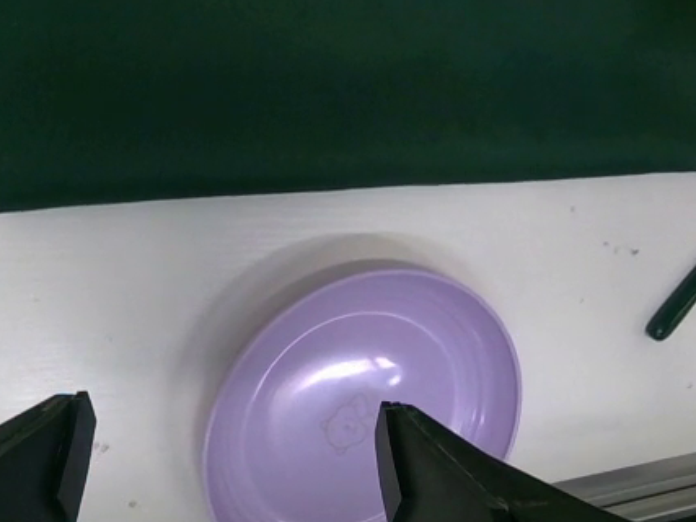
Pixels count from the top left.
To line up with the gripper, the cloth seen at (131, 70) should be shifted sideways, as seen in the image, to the right.
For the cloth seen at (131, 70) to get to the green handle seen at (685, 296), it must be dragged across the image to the right.
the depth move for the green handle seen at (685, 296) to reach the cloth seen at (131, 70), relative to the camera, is closer
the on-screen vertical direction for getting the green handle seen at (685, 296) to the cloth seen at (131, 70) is up
